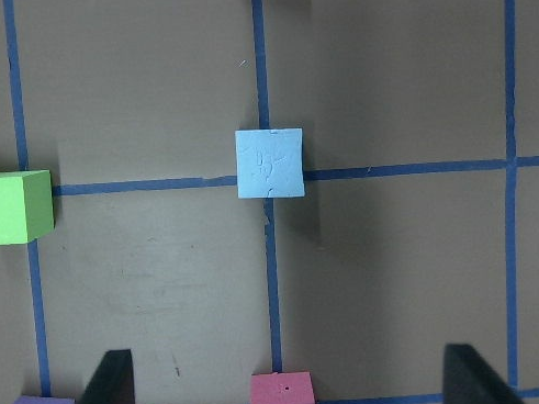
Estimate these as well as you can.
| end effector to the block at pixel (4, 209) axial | 287 millimetres |
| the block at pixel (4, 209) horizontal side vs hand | Left |
